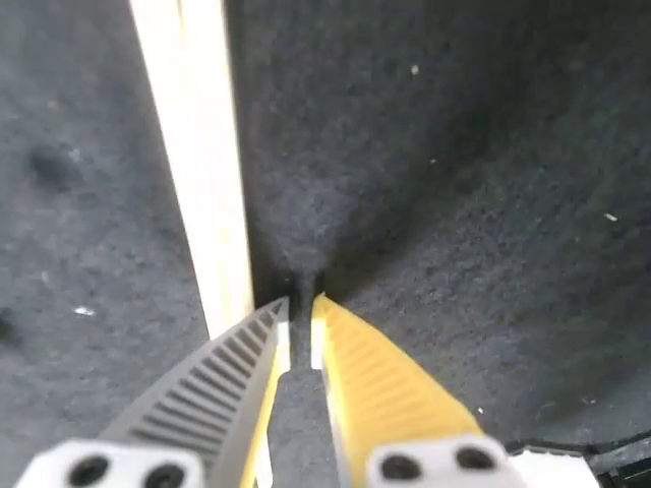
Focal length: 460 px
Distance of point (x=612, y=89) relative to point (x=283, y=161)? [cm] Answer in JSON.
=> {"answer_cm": 6.9}
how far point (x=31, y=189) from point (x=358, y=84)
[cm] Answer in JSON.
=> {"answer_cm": 6.5}
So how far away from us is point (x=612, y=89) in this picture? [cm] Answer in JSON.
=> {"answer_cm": 9.5}
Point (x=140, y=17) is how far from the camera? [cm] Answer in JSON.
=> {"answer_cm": 7.2}
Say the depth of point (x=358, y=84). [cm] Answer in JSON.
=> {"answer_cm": 8.5}
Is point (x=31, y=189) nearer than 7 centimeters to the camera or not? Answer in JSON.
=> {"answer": false}
